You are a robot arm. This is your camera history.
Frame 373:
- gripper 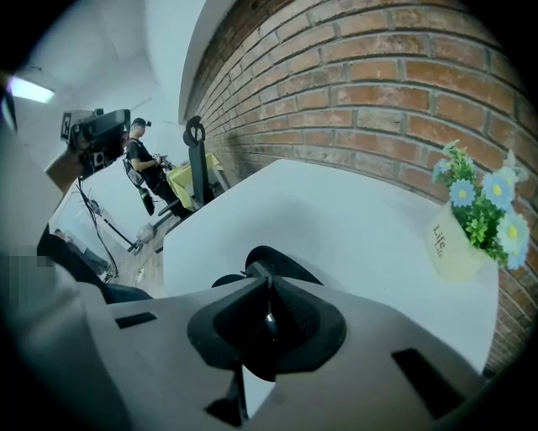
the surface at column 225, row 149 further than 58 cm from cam yes
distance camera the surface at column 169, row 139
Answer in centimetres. ~173.5 cm
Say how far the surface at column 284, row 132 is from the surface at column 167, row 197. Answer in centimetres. ~178.6 cm
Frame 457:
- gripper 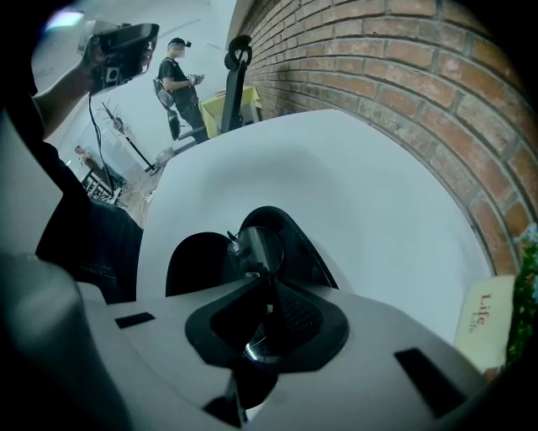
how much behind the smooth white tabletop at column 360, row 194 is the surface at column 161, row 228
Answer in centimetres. ~2.4 cm
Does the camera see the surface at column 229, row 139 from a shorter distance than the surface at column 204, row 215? no
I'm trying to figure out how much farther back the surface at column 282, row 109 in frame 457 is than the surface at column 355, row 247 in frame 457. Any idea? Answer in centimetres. ~64.8 cm
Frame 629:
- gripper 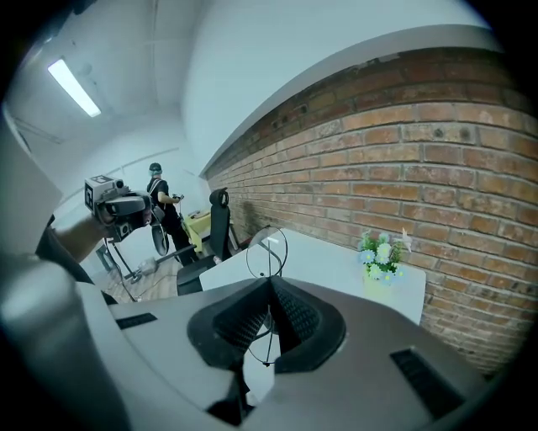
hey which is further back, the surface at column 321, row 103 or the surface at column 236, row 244 the surface at column 236, row 244
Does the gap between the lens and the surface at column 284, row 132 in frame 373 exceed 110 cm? no
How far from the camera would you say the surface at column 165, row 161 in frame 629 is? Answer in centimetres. ~205.0 cm
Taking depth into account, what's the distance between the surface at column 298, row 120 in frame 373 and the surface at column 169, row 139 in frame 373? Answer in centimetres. ~257.6 cm
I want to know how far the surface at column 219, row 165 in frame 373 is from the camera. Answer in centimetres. ~158.7 cm
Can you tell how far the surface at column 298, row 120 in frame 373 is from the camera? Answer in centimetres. ~37.6 cm
